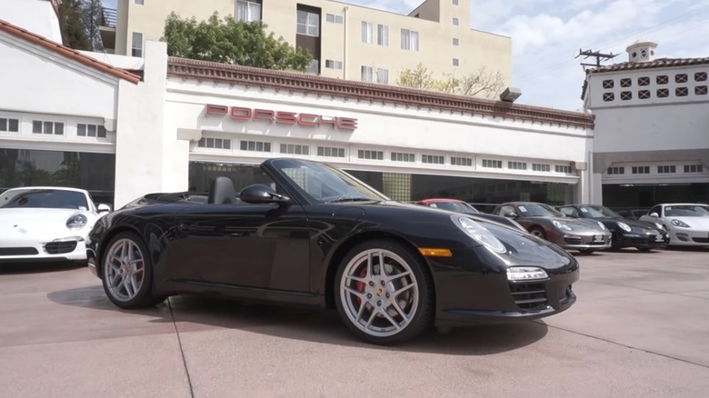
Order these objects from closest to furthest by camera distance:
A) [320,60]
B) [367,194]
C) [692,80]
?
[367,194], [692,80], [320,60]

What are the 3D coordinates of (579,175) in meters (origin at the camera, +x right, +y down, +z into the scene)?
(8.67, -0.89, 20.05)

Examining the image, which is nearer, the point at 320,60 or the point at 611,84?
the point at 611,84

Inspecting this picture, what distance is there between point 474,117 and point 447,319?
1565cm

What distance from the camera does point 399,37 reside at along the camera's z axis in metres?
37.7

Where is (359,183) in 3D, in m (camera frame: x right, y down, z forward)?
(0.04, -0.14, 4.66)

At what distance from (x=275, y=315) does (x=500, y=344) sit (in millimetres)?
1888

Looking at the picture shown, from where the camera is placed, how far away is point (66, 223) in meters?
7.48

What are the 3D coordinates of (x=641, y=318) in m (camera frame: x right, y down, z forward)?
(2.50, 1.04, 4.54)

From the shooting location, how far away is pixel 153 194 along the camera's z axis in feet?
18.6

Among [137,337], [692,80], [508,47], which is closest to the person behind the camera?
[137,337]

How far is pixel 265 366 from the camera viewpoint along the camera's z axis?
3.04 m

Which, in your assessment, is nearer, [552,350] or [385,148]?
[552,350]

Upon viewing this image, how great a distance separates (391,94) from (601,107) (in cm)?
932

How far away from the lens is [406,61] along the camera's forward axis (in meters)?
37.5

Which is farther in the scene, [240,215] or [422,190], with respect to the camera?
[422,190]

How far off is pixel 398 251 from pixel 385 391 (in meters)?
1.00

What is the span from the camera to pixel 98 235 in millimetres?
5023

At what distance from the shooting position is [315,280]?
3.65 metres

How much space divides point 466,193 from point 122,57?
445 inches

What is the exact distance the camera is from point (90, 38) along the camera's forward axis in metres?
38.7

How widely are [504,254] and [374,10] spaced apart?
36084 millimetres

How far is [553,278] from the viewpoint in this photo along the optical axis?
3.43 meters
